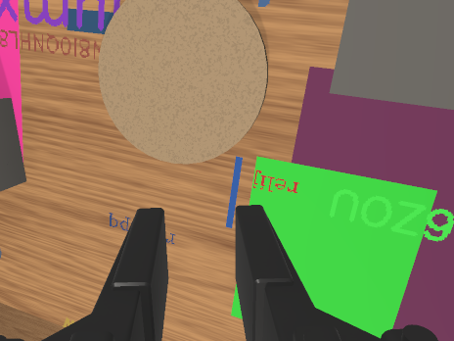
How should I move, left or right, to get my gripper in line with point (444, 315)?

Right

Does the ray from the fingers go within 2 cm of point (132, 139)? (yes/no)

No

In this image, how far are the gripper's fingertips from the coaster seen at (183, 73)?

10.2 cm

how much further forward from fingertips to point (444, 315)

4.7 cm

